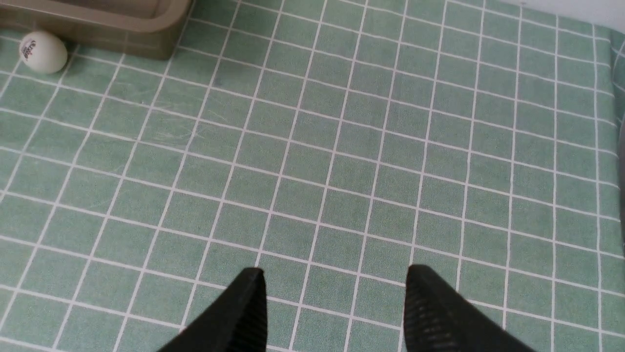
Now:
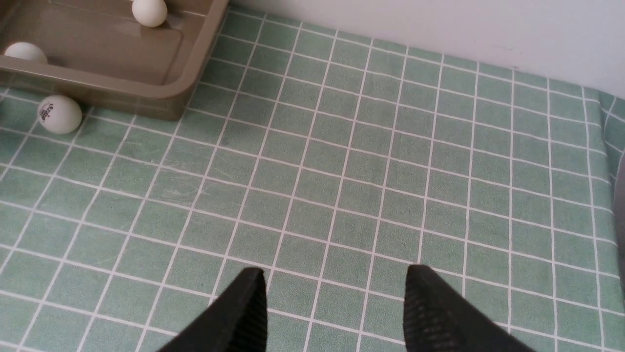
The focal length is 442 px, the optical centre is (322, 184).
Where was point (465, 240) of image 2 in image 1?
[465, 184]
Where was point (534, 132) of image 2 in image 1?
[540, 73]
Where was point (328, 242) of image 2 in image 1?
[326, 186]
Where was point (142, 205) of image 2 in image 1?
[135, 148]
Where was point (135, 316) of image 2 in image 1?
[131, 258]
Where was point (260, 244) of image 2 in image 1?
[257, 188]
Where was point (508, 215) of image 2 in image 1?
[510, 158]
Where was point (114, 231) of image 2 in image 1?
[107, 174]
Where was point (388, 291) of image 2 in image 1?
[387, 235]
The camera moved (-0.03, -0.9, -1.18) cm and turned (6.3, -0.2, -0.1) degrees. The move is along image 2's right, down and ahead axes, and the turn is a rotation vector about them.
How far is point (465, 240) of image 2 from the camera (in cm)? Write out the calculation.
Match in image 1: (465, 184)
Lens distortion: small
Without the rotation = (465, 184) rotated by (-6.3, 0.2, 0.1) degrees = (468, 233)
Disparity in y = 233 - 240 = -7 px, too small to triangulate
Depth ≈ 48.4 cm
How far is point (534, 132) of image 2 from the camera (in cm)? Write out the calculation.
Match in image 1: (540, 73)
Lens distortion: small
Without the rotation = (540, 73) rotated by (-6.3, 0.2, 0.1) degrees = (537, 124)
Disparity in y = 124 - 132 = -8 px, too small to triangulate
Depth ≈ 56.3 cm
